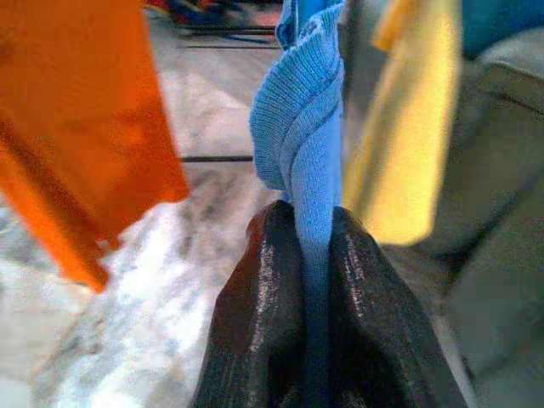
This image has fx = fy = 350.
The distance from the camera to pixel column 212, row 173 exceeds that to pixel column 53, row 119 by 61.8 centimetres.
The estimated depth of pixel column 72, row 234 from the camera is 42.1 centimetres.
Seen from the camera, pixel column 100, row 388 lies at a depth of 66.3 centimetres.
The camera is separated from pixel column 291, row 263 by 6.7 centimetres.
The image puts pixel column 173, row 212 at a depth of 91.2 centimetres.
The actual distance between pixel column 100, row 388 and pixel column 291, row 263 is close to 76.8 centimetres.
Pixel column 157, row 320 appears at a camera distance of 74.5 centimetres.
